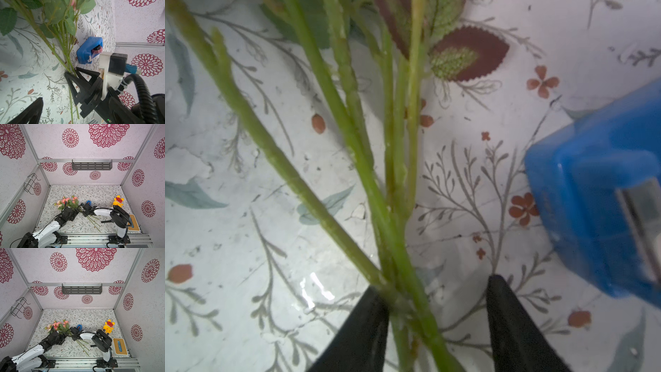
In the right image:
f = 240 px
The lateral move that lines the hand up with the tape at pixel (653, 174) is 51 mm right.
